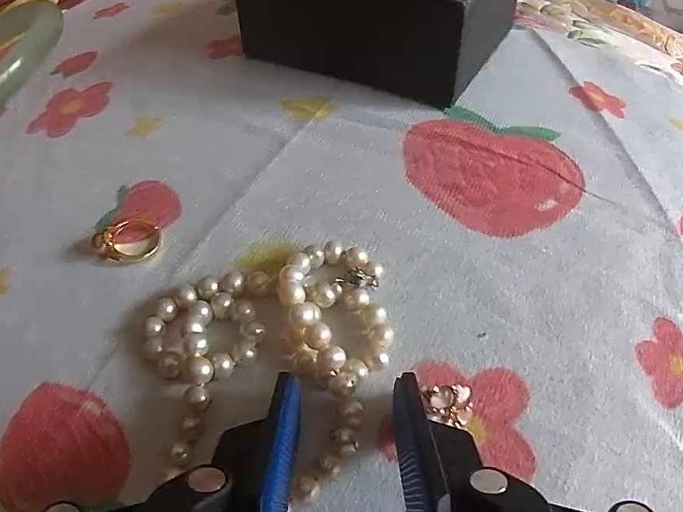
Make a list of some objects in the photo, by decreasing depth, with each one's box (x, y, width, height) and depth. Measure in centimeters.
- gold ring: [91, 218, 71, 44], 16.1 cm
- pearl necklace: [143, 241, 253, 260], 14.9 cm
- rose gold jewelry: [421, 384, 52, 45], 12.0 cm

